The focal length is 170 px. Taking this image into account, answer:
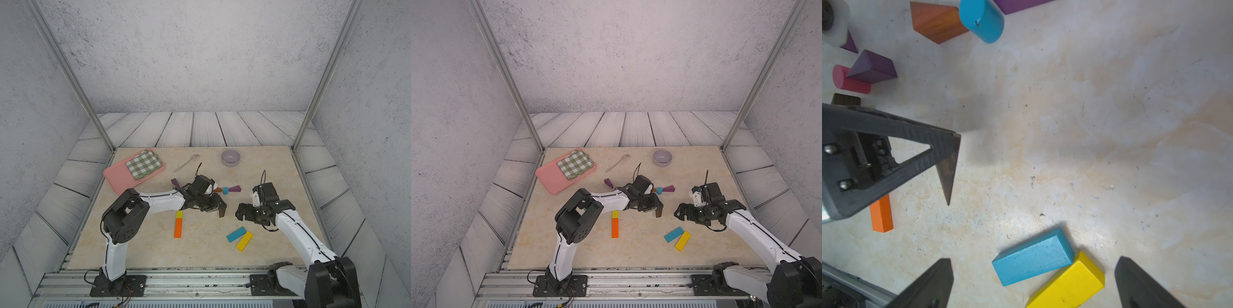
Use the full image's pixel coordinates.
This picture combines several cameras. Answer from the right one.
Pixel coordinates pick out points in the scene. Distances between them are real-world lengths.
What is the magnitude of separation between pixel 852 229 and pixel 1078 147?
0.464m

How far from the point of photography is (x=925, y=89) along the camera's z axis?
23.2cm

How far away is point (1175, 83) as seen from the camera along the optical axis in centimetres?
12.1

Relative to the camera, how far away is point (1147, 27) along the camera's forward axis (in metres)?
0.127

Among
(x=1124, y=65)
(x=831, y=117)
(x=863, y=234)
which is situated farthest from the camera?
(x=863, y=234)

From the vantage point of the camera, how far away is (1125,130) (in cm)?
13.7

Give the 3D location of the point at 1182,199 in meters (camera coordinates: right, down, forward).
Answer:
(0.118, 0.032, 0.123)

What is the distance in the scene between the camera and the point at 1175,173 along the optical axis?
0.407 feet

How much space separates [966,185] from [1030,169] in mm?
89

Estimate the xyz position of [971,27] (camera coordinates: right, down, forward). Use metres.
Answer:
(-0.049, -0.104, 0.161)

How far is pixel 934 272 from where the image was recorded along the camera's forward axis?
0.081m

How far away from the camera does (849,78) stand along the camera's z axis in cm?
25.5

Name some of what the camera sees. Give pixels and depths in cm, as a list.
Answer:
- pink cylinder (847, 80): 25.4 cm

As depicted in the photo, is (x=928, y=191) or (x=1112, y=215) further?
(x=928, y=191)

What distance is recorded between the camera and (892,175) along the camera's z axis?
120mm

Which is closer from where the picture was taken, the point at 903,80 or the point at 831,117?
the point at 831,117

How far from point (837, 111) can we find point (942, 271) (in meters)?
0.098

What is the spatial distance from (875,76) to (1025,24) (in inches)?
8.72
